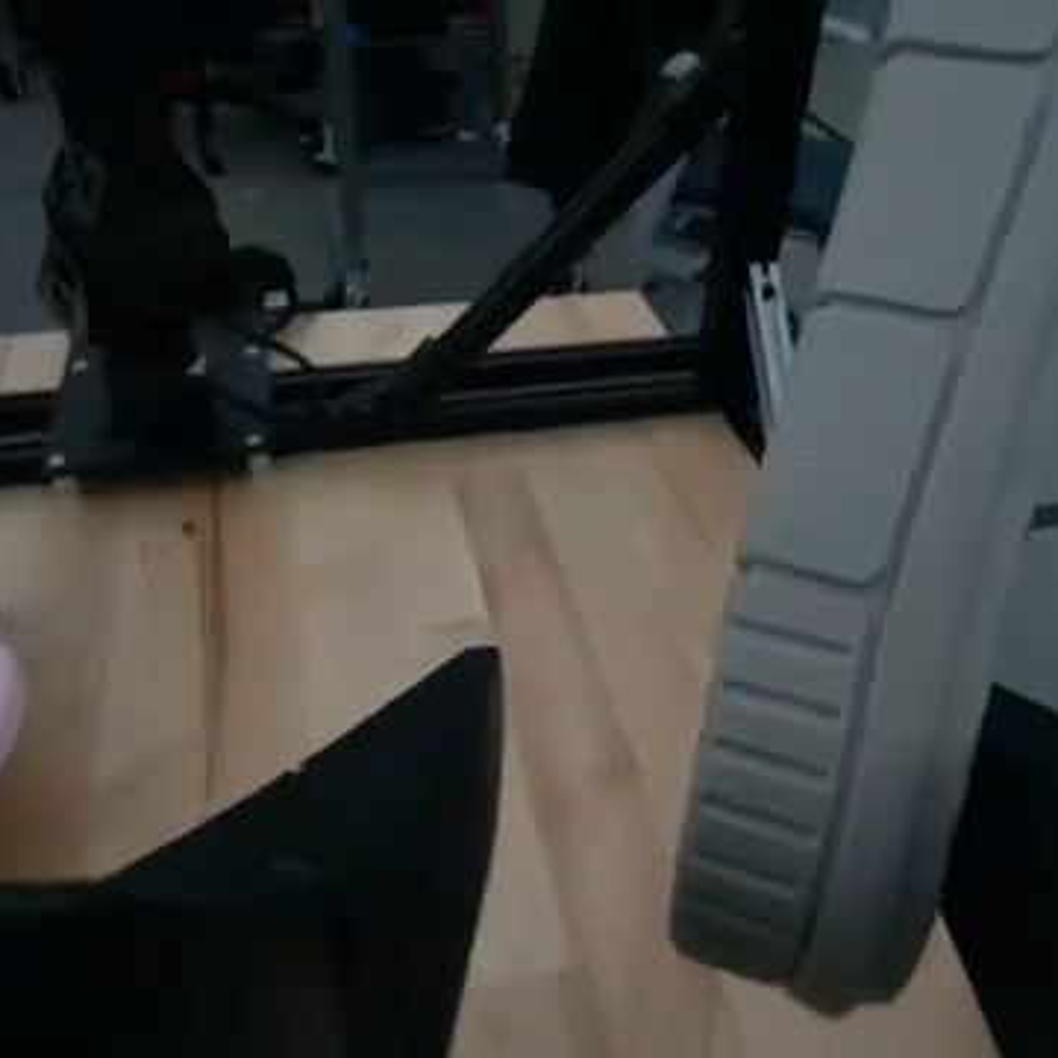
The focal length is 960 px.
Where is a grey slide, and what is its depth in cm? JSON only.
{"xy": [1021, 83], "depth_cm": 6.6}
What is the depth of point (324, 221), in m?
2.845
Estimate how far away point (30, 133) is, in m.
3.487
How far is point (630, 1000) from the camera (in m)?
0.350
